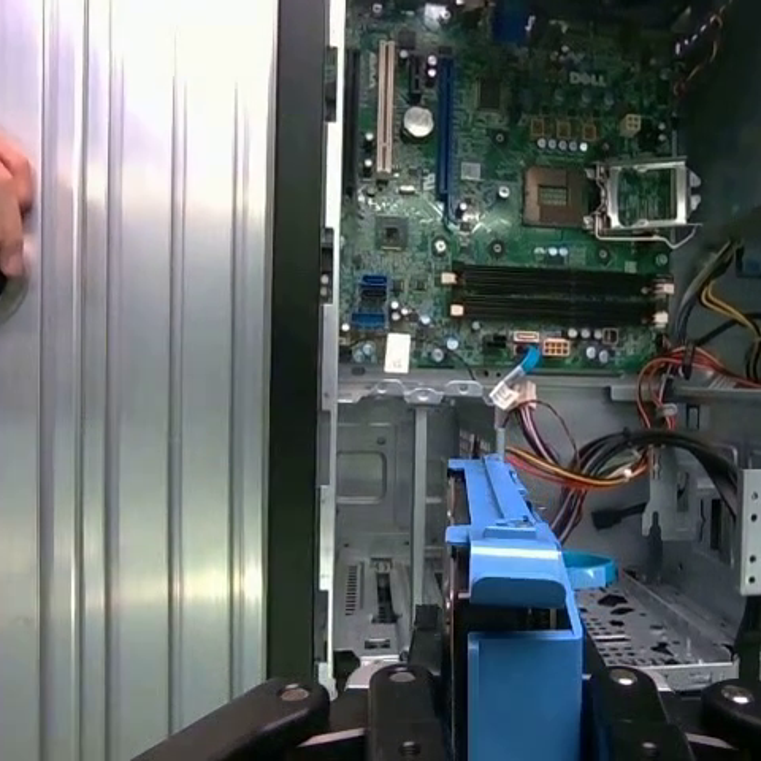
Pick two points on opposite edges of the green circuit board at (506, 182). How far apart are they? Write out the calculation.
Real span ≈ 22.0 cm
Edges: (501, 366), (511, 44)
Apparent span = √((511 - 501)² + (366 - 44)²) = 322 px
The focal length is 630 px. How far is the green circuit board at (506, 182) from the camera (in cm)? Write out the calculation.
Depth = focal length × real span / apparent span = 630 × 22.0 / 322 = 43.0 cm
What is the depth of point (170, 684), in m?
0.416
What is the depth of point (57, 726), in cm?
40.5
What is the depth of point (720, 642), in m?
0.323
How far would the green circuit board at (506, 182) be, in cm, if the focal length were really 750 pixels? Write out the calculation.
Depth = focal length × real span / apparent span = 750 × 22.0 / 322 = 51.2 cm
